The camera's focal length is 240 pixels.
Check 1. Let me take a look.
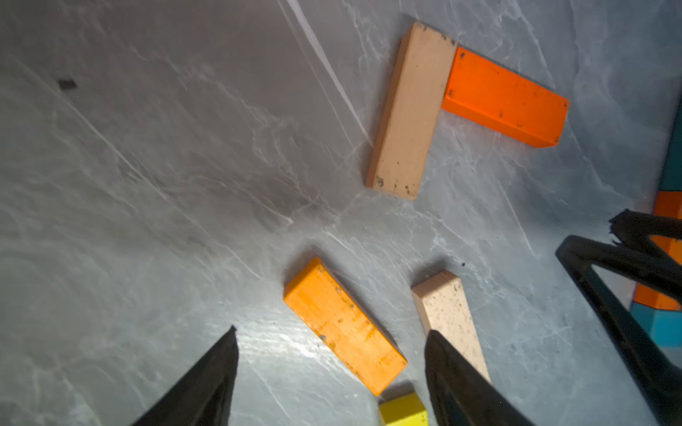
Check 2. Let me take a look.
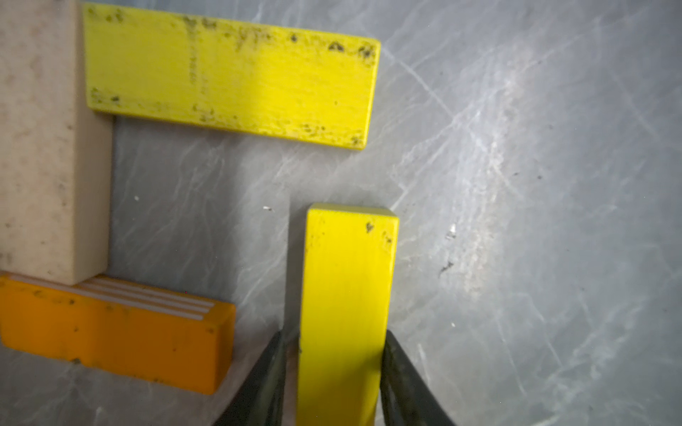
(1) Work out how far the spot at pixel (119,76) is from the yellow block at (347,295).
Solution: 9.5 centimeters.
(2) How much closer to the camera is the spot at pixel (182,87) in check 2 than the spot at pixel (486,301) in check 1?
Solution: 10.3 centimeters.
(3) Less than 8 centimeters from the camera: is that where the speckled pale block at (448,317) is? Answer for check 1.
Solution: Nope.
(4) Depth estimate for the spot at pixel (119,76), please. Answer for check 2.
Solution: 7.3 centimeters.
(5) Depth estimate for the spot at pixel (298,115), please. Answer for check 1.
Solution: 13.7 centimeters.
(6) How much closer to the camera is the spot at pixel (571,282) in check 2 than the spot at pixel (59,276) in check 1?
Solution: 3.5 centimeters.
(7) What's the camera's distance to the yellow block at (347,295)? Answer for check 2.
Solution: 7.8 centimeters.
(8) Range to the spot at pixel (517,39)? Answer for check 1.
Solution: 16.0 centimeters.
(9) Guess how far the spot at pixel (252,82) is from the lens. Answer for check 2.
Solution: 7.0 centimeters.
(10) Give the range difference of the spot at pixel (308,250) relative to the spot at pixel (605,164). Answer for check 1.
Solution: -4.0 centimeters.
